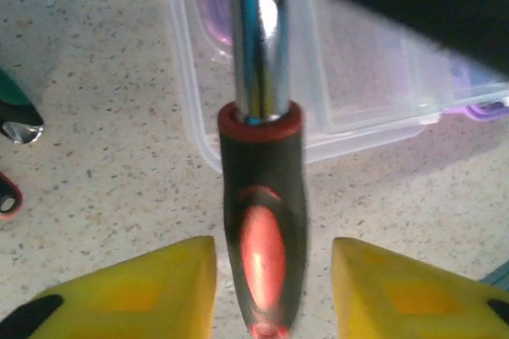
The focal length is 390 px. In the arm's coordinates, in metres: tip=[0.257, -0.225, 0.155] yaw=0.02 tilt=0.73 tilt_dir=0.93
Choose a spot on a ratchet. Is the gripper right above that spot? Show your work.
Ratchet: pixel (266, 208)
Going straight down, the gripper lands at: (273, 258)
Gap right in the image: about -0.012 m
Gap up in the image: about 0.015 m
Image right, in the arm's axes = (cos(yaw), sin(yaw)) = (cos(0.02), sin(0.02)) = (1.000, 0.020)
Image up, in the arm's axes = (-sin(yaw), cos(yaw)) = (-0.020, 1.000)
Move = gap right * image right + gap up * image up = -0.012 * (1.000, 0.020) + 0.015 * (-0.020, 1.000) = (-0.012, 0.015) m
Target = tip + move = (0.257, -0.225) + (-0.012, 0.015) = (0.245, -0.210) m
Distance to move = sqrt((-0.012)^2 + 0.015^2) = 0.019 m
Lined up (within 0.02 m)? 0.019 < 0.02, so yes
